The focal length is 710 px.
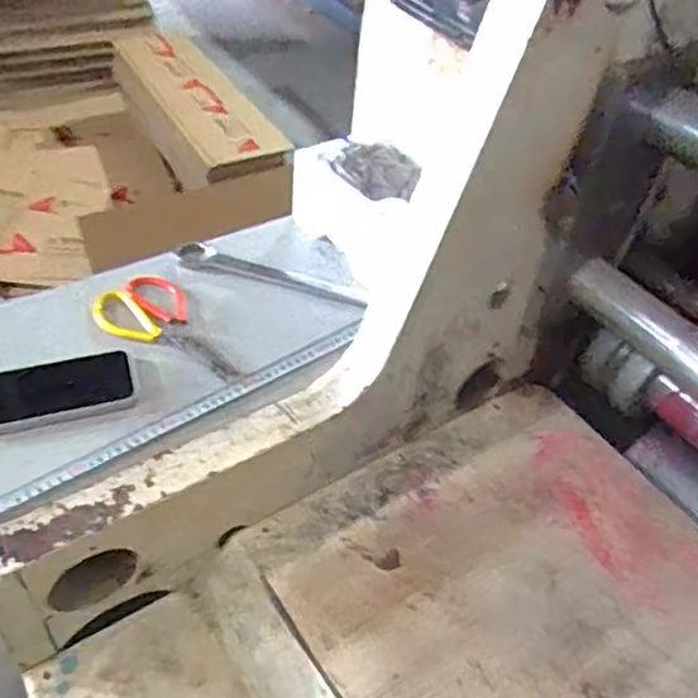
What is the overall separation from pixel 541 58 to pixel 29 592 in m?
0.644

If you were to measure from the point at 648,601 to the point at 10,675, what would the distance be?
1.227 meters

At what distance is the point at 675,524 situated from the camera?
2.754 ft

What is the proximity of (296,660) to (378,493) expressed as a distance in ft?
0.678

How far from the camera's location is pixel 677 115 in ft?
2.258

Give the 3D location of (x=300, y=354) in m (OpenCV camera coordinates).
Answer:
(-0.056, 0.007, 0.810)

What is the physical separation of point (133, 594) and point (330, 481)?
24.5 centimetres

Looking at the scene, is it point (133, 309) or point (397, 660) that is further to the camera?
point (133, 309)

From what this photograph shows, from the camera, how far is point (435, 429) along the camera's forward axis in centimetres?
88.4

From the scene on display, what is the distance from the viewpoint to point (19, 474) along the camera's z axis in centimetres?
66.7

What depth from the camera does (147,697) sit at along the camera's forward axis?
2.340 feet

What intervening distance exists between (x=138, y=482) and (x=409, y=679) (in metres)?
0.323

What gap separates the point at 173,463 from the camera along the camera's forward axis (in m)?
0.693

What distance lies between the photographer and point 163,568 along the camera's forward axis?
73.0cm

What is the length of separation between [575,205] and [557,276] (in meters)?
0.102

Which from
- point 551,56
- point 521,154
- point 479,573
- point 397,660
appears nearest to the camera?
point 551,56

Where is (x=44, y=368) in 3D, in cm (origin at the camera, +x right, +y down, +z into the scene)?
(-32.4, 2.1, 75.4)

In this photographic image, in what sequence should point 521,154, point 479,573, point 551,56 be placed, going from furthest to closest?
1. point 479,573
2. point 521,154
3. point 551,56

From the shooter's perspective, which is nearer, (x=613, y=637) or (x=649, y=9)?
(x=649, y=9)

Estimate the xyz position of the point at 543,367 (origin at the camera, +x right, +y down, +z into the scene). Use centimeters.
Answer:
(26.0, 2.5, 94.6)

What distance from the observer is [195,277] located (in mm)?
909

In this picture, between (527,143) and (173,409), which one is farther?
(173,409)

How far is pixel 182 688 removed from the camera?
71.8cm
